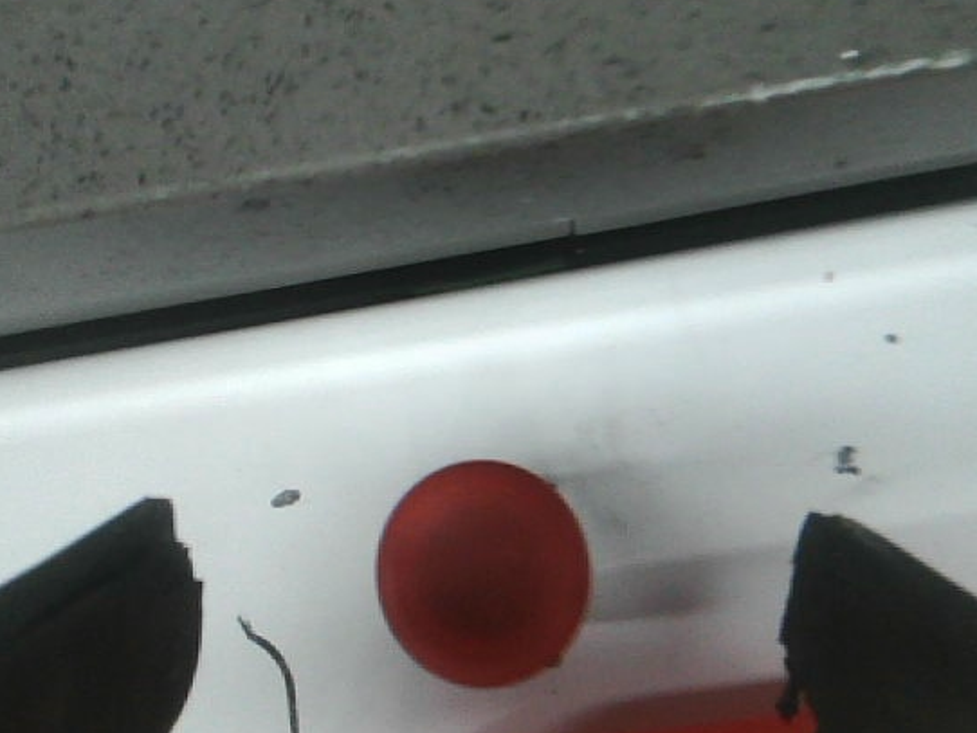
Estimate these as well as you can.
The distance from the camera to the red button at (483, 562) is 15.8 centimetres.
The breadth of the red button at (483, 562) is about 3.9 centimetres.
